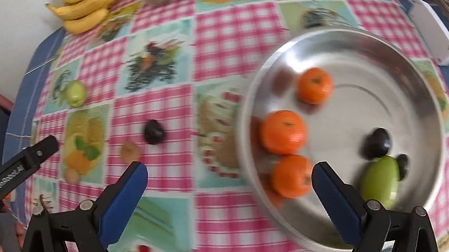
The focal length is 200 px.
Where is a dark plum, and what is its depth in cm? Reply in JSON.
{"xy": [154, 131], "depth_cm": 19.7}
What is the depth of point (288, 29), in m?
0.24
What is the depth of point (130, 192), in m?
0.08
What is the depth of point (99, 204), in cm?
6.3
